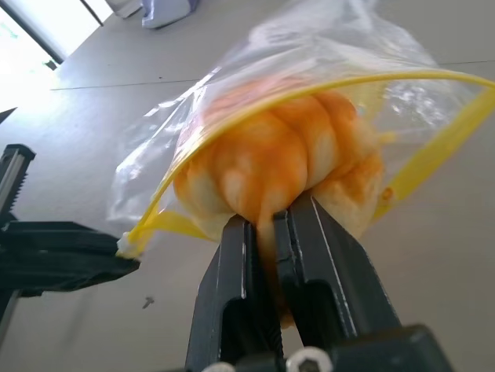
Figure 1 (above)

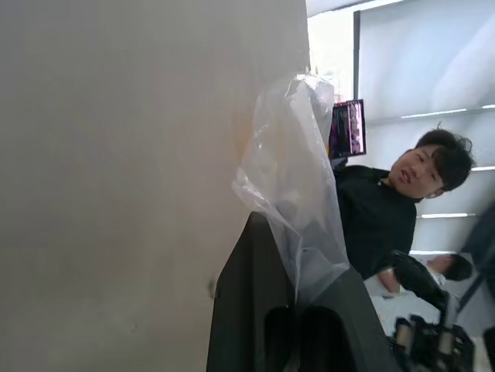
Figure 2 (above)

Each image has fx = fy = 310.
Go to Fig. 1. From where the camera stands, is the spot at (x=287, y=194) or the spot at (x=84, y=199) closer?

The spot at (x=287, y=194).

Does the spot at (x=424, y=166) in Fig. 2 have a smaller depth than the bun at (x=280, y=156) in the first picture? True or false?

False.

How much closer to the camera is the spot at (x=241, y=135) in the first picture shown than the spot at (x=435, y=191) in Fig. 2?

85.2 centimetres.

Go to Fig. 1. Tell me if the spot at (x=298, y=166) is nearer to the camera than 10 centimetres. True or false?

True.

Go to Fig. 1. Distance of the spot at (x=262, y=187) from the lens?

7.8 centimetres.

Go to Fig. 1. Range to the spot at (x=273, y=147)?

7.9 centimetres.

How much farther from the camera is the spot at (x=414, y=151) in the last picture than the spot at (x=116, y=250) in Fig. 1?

80.6 centimetres.

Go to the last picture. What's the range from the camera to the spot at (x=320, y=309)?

6.2 centimetres.

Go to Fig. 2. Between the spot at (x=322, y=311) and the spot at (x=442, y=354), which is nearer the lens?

The spot at (x=322, y=311).

